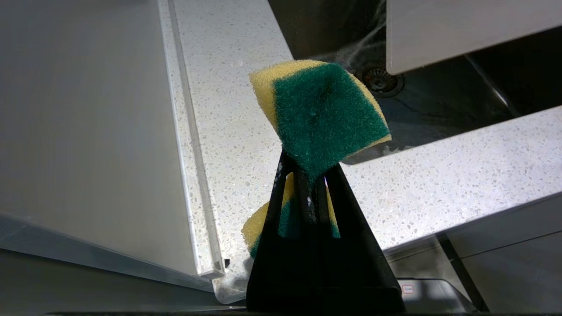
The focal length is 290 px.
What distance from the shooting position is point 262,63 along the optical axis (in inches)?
16.21

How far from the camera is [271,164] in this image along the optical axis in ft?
1.098

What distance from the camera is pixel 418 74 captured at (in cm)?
70.6
